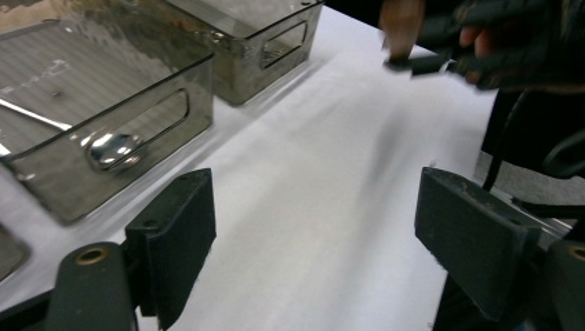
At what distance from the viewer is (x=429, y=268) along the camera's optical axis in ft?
0.764

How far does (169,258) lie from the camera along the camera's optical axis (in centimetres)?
6.9

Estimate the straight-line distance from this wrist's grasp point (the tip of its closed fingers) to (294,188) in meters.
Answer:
0.147

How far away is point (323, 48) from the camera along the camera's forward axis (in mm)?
418

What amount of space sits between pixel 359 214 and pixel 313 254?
0.185 feet

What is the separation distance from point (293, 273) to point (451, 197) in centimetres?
15.2

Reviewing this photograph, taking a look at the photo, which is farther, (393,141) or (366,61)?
(366,61)

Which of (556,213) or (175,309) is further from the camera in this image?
(556,213)

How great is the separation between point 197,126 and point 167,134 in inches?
1.37

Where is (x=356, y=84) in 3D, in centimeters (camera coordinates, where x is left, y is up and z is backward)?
(-8.3, 10.1, -37.6)

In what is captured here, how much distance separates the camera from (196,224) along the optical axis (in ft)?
0.284

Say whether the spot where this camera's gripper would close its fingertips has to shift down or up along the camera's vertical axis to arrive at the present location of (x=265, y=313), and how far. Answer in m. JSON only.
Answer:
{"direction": "down", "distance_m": 0.089}

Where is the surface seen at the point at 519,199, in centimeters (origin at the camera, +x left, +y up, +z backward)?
(-87.7, -13.1, -113.6)

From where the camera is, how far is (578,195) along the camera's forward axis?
121.4 cm

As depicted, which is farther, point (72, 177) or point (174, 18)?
point (174, 18)

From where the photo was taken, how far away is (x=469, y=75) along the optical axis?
0.603 feet

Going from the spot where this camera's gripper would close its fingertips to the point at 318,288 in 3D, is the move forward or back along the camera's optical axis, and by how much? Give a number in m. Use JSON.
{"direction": "forward", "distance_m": 0.096}

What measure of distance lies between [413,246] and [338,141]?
0.398 ft

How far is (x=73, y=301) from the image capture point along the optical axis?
51 mm

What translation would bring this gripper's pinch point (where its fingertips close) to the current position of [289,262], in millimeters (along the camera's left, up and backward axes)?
(12, -64, -104)

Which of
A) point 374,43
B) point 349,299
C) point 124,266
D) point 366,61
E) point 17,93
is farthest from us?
point 374,43

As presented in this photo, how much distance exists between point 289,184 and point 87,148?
0.488 feet

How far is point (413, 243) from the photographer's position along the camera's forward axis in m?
0.244

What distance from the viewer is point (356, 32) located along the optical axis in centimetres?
46.8

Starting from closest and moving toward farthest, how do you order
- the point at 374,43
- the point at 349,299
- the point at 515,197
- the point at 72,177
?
the point at 72,177
the point at 349,299
the point at 374,43
the point at 515,197

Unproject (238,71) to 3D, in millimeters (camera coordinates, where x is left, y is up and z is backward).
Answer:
(49, 88, -278)
